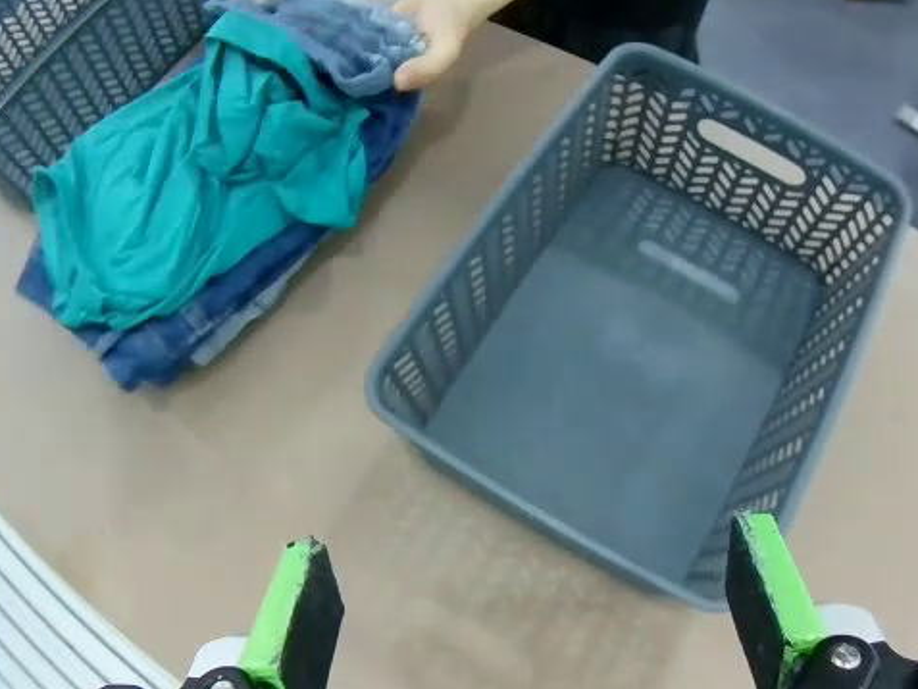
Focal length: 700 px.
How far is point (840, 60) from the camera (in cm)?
184.0
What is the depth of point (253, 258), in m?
0.434
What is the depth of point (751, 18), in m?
1.868
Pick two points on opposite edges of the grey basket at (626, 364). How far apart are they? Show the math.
Physical span ≈ 22.1 cm
Edge pixels: (483, 218), (834, 418)
Span in the image = √((834 − 483)² + (418 − 218)²) = 404 px
